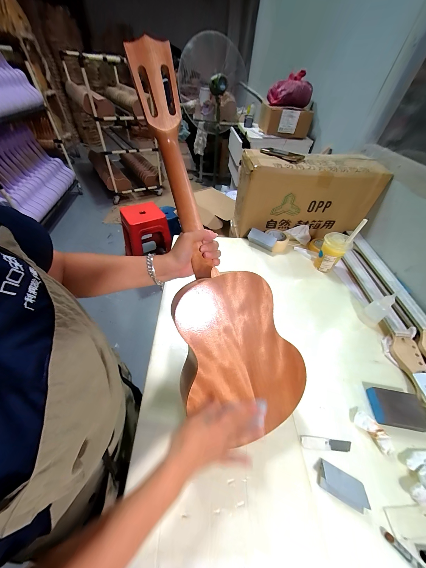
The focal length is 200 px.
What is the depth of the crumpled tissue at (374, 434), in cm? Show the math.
Edges: (355, 412), (393, 451)
True size parallel to the image plane ~ 11.2 cm
Apparent size = sqrt((393 - 355)**2 + (451 - 412)**2) = 54 px
Distance = focal length * true size / apparent size = 200 * 11.2 / 54 = 41.5 cm
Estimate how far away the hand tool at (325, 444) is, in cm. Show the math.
Edges: (300, 441), (350, 446)
True size parallel to the image plane ~ 10.2 cm
Apparent size = sqrt((350 - 300)**2 + (446 - 441)**2) = 50 px
Distance = focal length * true size / apparent size = 200 * 10.2 / 50 = 40.8 cm
